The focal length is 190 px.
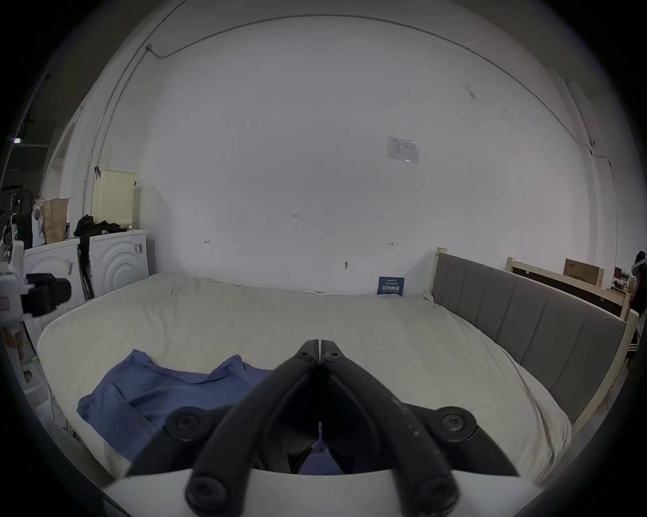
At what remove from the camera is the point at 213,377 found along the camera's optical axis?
373mm

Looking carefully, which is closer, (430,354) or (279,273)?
(430,354)

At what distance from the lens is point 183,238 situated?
3.908ft

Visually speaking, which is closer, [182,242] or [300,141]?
[300,141]

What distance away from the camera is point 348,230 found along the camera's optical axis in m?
1.147

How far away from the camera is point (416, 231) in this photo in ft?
3.716

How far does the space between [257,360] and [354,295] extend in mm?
747

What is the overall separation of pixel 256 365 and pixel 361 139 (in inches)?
50.61

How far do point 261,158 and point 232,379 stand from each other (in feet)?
3.928

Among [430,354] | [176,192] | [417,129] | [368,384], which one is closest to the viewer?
[368,384]

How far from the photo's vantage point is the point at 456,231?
1120 millimetres

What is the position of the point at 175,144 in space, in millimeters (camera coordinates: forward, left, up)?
(1070, 1226, 945)

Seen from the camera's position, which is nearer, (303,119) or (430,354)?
(430,354)

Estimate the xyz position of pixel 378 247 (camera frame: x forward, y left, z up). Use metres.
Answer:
(1.158, -0.341, 0.069)

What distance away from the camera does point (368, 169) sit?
1082mm

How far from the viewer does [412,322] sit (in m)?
0.760

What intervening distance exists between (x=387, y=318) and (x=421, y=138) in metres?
1.177

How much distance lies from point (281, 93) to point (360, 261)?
130.9 centimetres

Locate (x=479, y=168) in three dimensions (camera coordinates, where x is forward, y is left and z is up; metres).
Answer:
(1.028, -1.185, 0.687)

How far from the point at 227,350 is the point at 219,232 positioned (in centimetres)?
90.6

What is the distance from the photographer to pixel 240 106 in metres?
1.016

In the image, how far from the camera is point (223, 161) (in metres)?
1.095

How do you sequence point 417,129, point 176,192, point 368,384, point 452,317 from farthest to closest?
1. point 176,192
2. point 417,129
3. point 452,317
4. point 368,384
